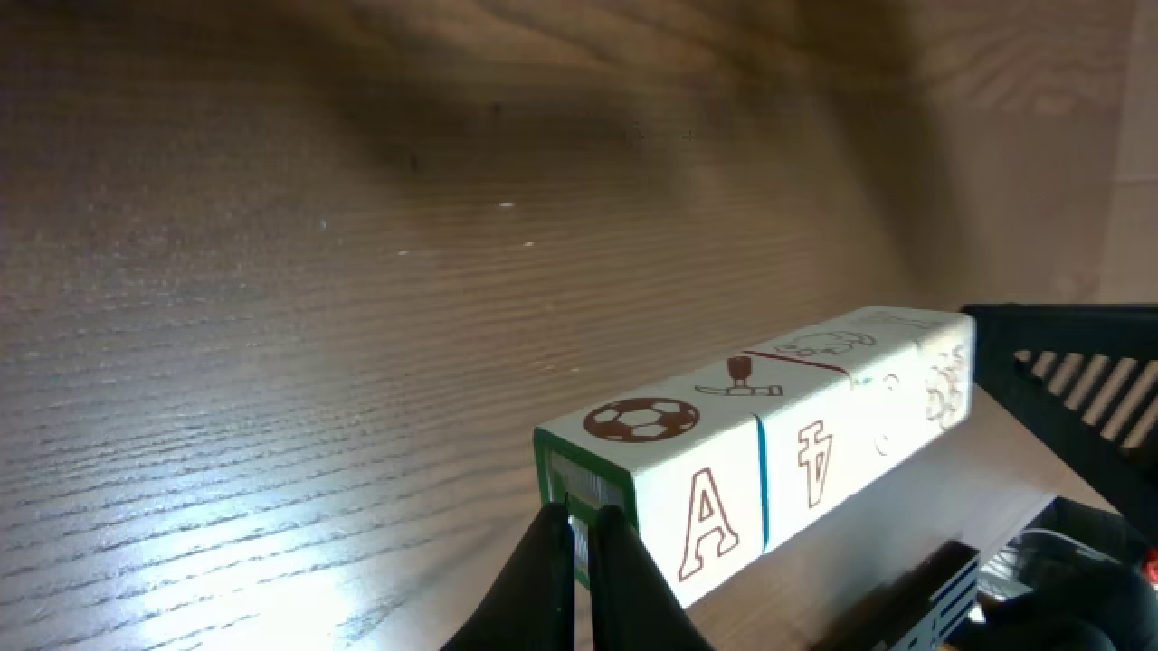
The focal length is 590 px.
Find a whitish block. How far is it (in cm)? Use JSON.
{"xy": [737, 445], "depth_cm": 10.2}
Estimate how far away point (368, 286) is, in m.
0.20
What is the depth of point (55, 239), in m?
0.15
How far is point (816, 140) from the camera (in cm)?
33.3
